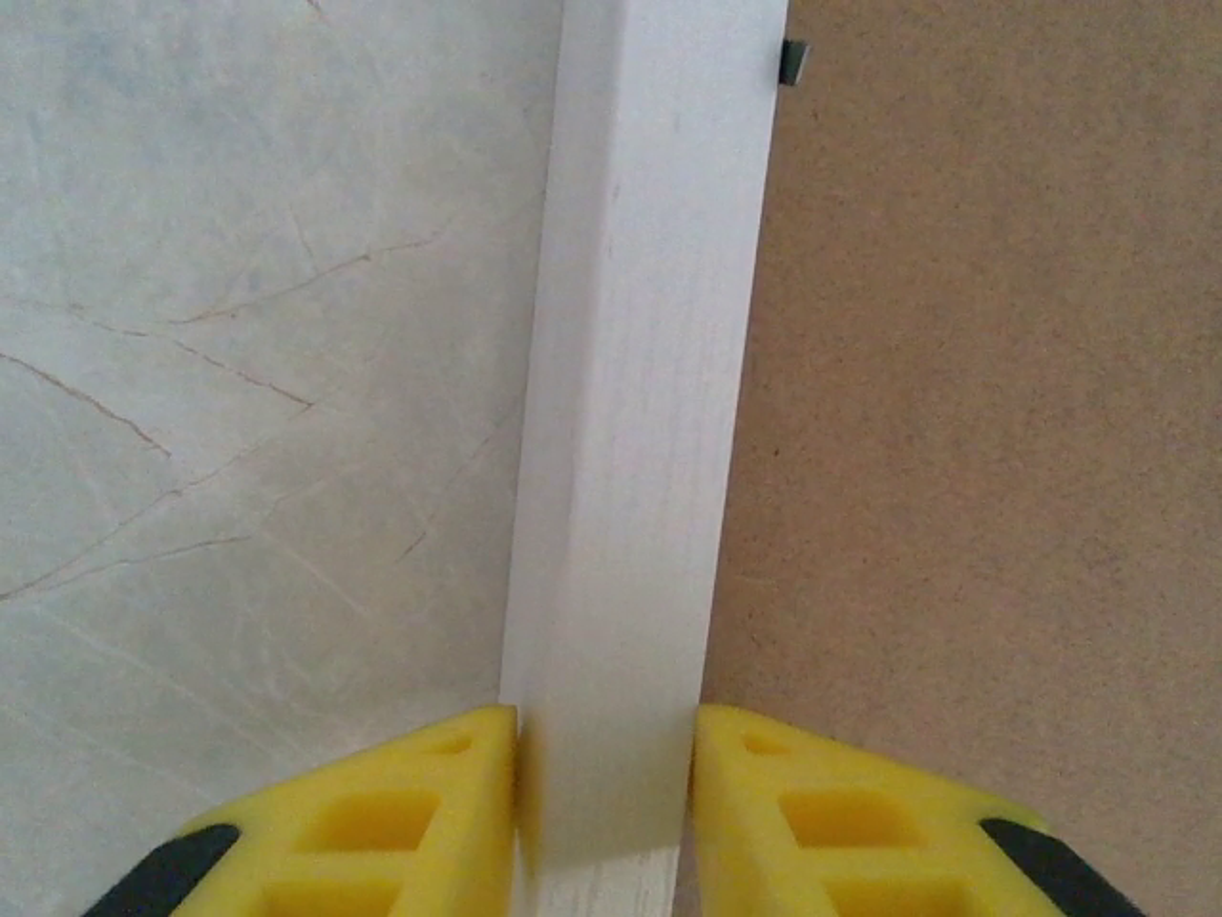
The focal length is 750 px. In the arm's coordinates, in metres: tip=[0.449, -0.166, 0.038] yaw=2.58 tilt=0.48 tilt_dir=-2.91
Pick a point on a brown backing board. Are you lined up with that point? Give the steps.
Brown backing board: pixel (969, 581)
Where the gripper would land: (606, 744)
Gap right in the image ~ 0.071 m
Gap up in the image ~ 0.011 m
Image right, in the arm's axes = (cos(yaw), sin(yaw)) = (cos(2.58), sin(2.58)) = (-0.846, 0.533)
Image up, in the arm's axes = (-sin(yaw), cos(yaw)) = (-0.533, -0.846)
Move = gap right * image right + gap up * image up = 0.071 * (-0.846, 0.533) + 0.011 * (-0.533, -0.846) = (-0.066, 0.029) m
Target = tip + move = (0.449, -0.166) + (-0.066, 0.029) = (0.383, -0.137) m
Distance to move = sqrt((-0.066)**2 + 0.029**2) = 0.072 m
Lined up (within 0.02 m)? 0.072 >= 0.02, so no
